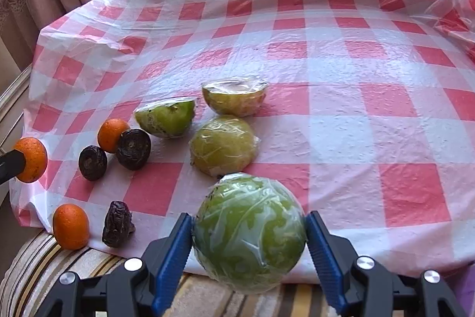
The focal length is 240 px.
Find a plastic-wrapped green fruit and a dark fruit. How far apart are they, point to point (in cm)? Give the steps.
Plastic-wrapped green fruit: pixel (247, 226), depth ≈ 9.4 cm
Dark fruit: pixel (133, 145), depth ≈ 22.1 cm
Difference in the image plane ≈ 12.3 cm
Depth difference = 22.1 - 9.4 = 12.7 cm
Straight-line distance = sqrt(difference in the image plane^2 + depth difference^2) = sqrt(12.3^2 + 12.7^2) = 17.7 cm
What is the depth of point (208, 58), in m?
0.343
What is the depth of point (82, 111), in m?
0.357
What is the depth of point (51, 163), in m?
0.285
